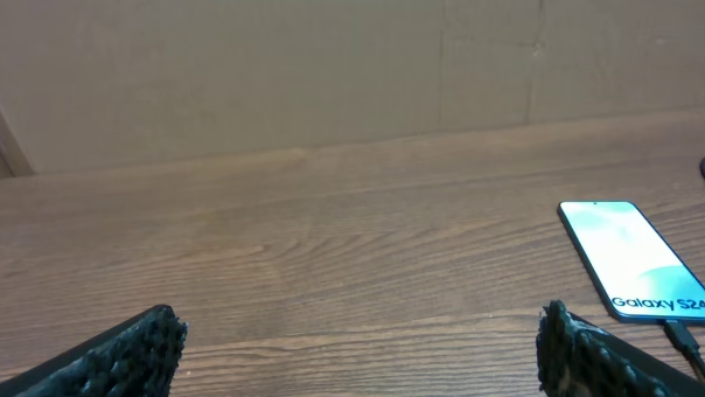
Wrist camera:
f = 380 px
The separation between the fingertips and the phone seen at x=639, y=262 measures 339 mm.
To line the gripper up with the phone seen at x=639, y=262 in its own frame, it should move 241 mm right and 128 mm down.
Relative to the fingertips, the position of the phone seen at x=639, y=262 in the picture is higher.
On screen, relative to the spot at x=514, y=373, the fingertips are higher.
